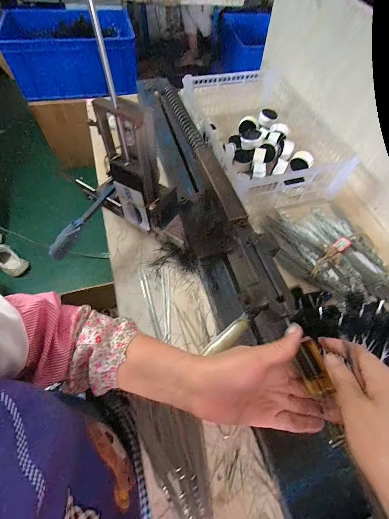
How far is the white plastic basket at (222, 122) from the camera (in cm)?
62.8
